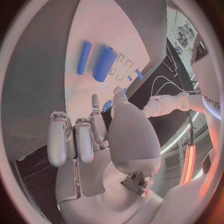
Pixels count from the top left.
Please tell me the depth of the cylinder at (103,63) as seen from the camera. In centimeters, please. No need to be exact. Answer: The cylinder at (103,63) sits about 11 cm away.
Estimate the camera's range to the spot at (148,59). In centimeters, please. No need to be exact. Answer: 26 cm.
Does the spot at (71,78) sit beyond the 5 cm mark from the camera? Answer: Yes.
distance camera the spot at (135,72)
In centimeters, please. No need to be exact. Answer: Roughly 29 cm from the viewpoint.
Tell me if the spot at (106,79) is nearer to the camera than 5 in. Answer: No.
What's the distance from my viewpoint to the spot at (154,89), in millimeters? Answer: 617 mm.
